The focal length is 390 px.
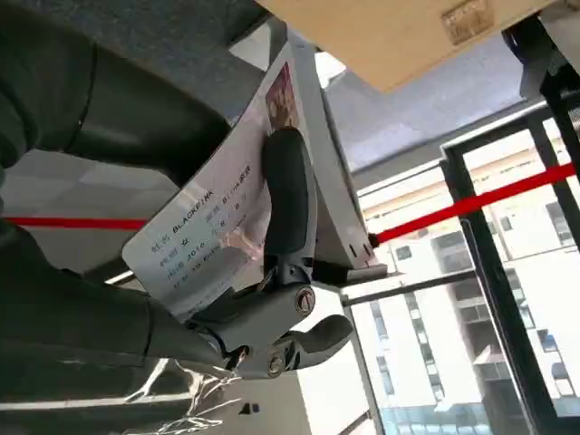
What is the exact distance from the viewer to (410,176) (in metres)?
3.72

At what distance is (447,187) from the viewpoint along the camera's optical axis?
3.57m

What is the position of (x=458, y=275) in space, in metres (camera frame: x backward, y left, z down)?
(-3.488, -1.474, 0.507)

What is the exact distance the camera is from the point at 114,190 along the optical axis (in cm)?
279.2

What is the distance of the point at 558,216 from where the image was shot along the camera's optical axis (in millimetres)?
3067

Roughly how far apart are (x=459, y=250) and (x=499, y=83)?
1.46 meters

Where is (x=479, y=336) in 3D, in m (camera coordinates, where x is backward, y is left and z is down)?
(-3.348, -1.601, 1.009)

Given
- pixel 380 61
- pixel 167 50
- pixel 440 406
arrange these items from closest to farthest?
pixel 380 61
pixel 167 50
pixel 440 406

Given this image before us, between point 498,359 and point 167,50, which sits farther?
point 498,359

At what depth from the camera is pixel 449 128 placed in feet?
10.79

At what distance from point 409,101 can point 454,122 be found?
0.79m

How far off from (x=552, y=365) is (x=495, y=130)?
1.89 meters

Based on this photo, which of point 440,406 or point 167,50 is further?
point 440,406

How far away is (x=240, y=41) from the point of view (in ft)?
5.04

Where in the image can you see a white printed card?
[208,222]

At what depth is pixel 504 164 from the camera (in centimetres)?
338.1

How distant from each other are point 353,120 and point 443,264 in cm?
169.7

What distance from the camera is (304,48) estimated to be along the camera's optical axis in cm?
155.3
